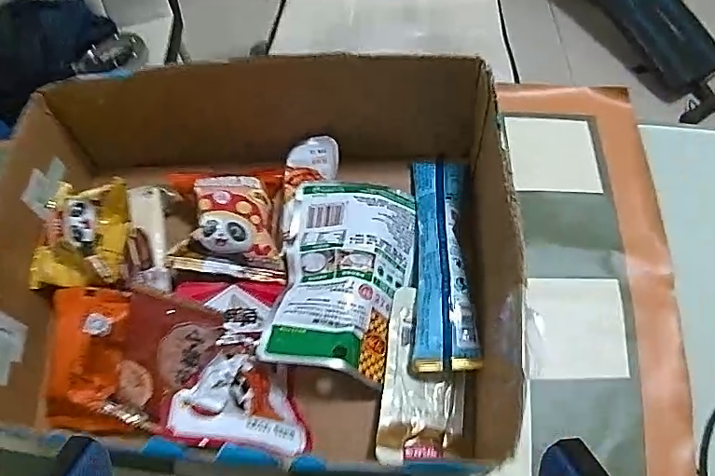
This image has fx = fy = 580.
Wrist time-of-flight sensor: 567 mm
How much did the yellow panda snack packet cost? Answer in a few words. Can't tell from the photo.
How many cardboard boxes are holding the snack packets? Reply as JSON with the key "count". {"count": 1}
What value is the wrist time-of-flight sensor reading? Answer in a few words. 567 mm
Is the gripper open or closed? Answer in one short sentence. The gripper is open.
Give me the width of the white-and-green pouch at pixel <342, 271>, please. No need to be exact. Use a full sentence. The true width of the white-and-green pouch at pixel <342, 271> is 7 centimeters.
